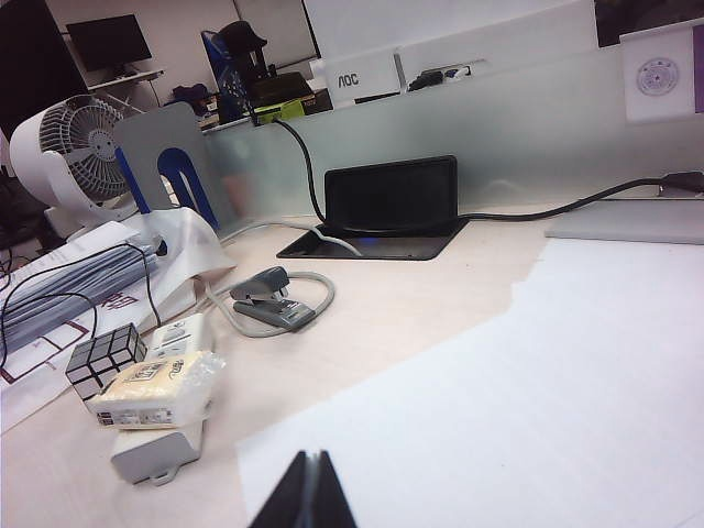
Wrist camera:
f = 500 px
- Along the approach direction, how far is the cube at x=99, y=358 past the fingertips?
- Roughly 0.277 m.
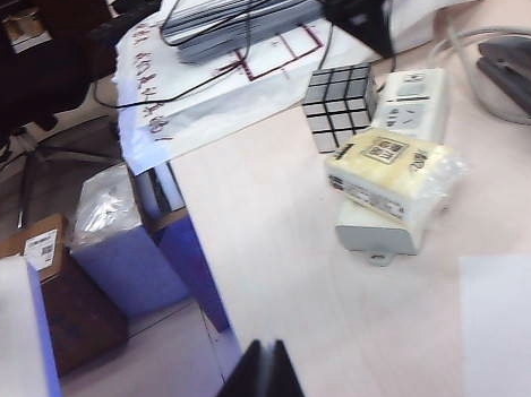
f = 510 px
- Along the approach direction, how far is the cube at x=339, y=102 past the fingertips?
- Roughly 0.336 m.
